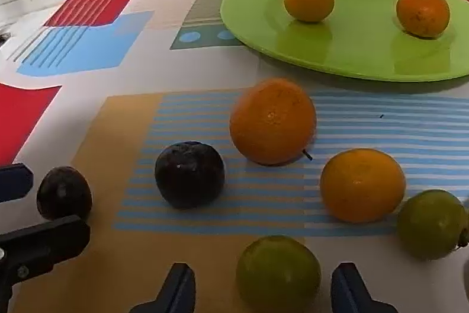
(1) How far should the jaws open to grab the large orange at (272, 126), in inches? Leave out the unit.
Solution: 1.6
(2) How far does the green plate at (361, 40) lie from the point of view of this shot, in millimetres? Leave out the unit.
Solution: 245
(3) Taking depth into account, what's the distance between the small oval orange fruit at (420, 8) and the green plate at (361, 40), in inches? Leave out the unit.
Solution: 2.0
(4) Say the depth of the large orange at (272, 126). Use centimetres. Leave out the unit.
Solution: 15.3
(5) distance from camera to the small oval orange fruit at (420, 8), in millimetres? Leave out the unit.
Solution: 227
